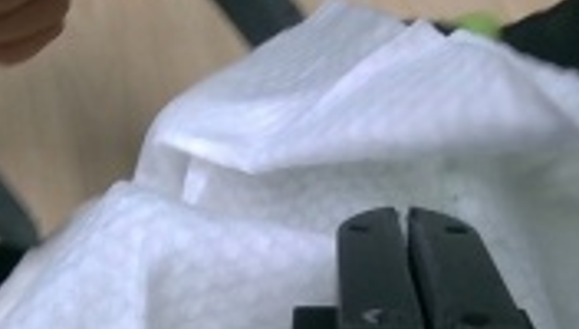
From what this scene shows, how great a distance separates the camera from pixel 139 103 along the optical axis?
0.335 meters

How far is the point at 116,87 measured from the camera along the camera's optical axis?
34.3 cm

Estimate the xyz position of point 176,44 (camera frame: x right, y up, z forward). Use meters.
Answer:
(-0.055, 0.058, 0.357)

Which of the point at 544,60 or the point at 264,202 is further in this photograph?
the point at 544,60

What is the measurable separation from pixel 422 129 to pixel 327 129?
1.8cm

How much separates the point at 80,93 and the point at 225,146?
22.9 centimetres

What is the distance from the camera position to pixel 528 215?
5.06 inches

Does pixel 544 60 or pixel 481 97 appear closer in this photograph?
pixel 481 97

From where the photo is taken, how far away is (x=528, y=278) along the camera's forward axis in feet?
0.393

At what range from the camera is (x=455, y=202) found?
0.124 metres

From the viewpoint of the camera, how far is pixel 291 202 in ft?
0.426

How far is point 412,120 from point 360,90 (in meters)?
0.019

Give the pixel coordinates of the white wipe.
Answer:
[551, 248]

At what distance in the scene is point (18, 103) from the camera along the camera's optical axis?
1.138 feet

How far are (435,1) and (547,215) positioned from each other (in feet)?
0.775

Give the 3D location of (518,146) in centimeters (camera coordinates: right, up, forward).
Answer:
(4.0, 0.3, 12.3)

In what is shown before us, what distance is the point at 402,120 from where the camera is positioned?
0.124 meters
